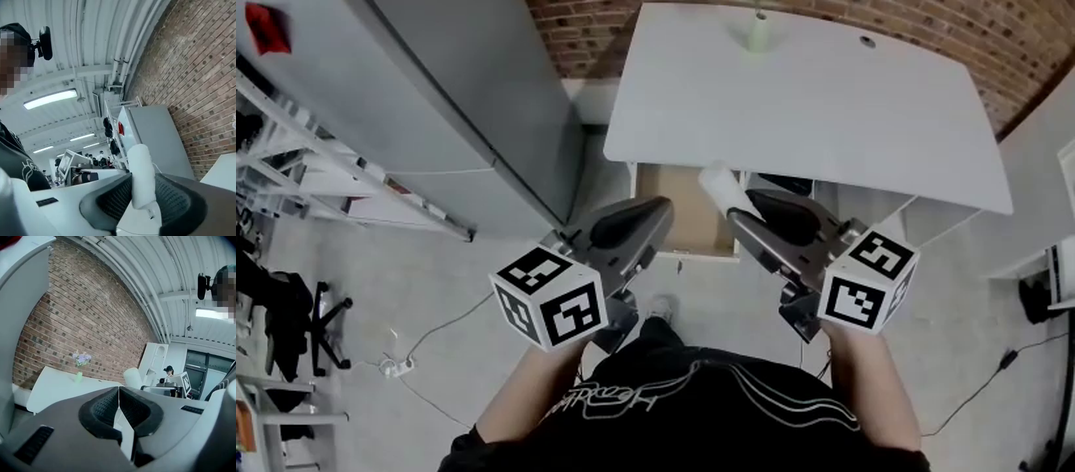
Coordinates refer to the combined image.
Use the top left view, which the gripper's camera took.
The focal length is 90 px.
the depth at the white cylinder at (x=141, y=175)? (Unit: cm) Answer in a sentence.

I'd say 9 centimetres.

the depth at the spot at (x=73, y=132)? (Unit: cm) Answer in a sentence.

I'd say 427 centimetres.

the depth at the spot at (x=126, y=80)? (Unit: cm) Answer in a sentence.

I'd say 226 centimetres.

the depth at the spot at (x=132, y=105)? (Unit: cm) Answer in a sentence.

I'd say 169 centimetres.

